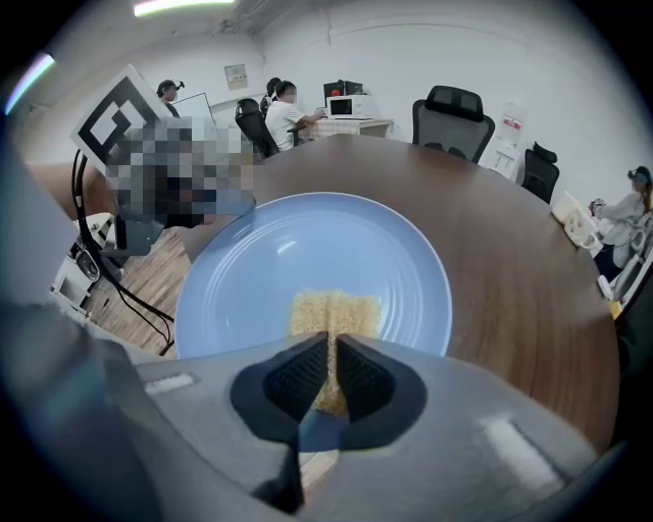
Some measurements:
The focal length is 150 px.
depth from camera for point (466, 227)
Report lengths in cm. -> 19.9 cm
Depth to the yellow sponge seen at (332, 305), please. Report lengths in cm. -> 12.2 cm
Guess how far point (411, 322) is from the lens. Report lengths in cm. -> 11.7 cm
Distance from camera to point (218, 247): does it exceed 40 cm? Yes or no? -> no
Depth reading at point (304, 272) in cm? -> 16.9 cm
Which is farther away in this picture, point (307, 322) or point (357, 116)? -> point (357, 116)
Checking: how far is point (369, 390) from my camera right now in cm? -> 6.5 cm
Quick check: how far is point (307, 322) from the yellow sponge seen at (332, 305) in cm? -> 2.5 cm
